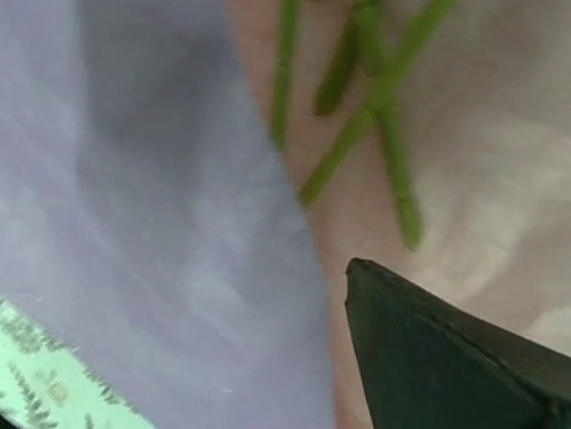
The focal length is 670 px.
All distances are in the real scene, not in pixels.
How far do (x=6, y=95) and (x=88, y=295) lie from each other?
80mm

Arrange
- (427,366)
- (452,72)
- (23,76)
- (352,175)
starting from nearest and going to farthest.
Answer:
1. (427,366)
2. (452,72)
3. (352,175)
4. (23,76)

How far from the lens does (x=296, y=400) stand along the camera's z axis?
22.8 centimetres

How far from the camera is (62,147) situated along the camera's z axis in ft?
0.73

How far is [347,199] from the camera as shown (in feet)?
0.64

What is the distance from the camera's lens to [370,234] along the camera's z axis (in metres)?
0.20

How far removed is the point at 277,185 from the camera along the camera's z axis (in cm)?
20.0

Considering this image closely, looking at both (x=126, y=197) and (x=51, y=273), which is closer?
(x=126, y=197)

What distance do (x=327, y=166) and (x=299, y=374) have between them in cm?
7.3

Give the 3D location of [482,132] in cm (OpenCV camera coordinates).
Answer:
(4.7, -2.0, 17.4)

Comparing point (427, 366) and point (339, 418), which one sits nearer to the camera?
point (427, 366)

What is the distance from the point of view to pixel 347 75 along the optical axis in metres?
0.18

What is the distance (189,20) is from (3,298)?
0.15 m

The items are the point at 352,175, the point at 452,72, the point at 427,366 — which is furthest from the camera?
the point at 352,175

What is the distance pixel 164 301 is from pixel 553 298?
0.12 meters

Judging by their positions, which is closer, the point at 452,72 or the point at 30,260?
the point at 452,72

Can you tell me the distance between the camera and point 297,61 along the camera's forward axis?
0.18 m

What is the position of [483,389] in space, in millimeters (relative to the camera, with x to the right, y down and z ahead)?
(24, 22, 89)

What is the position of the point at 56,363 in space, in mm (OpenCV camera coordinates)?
(-95, 62, 268)

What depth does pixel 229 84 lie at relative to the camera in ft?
0.63

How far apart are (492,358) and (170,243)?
144 mm

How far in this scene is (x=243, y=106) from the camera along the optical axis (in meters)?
0.19

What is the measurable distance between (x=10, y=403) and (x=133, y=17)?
19.2 centimetres
